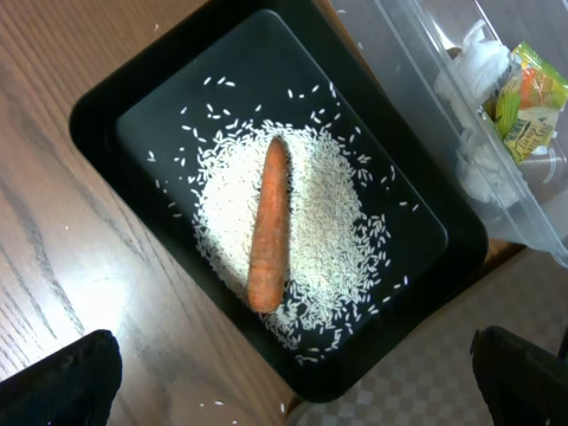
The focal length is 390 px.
The lateral offset of the black tray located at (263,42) from the gripper fingertips is 0.9 inches to the left.
In the gripper's camera frame, the direction toward the black tray is up.
The along-axis distance from the fingertips to the black tray works out to 10.2 inches.
Relative to the gripper, the thin orange-brown sausage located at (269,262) is on the left.
Looking down the gripper's axis, the fingertips are behind the thin orange-brown sausage by 6.5 inches.
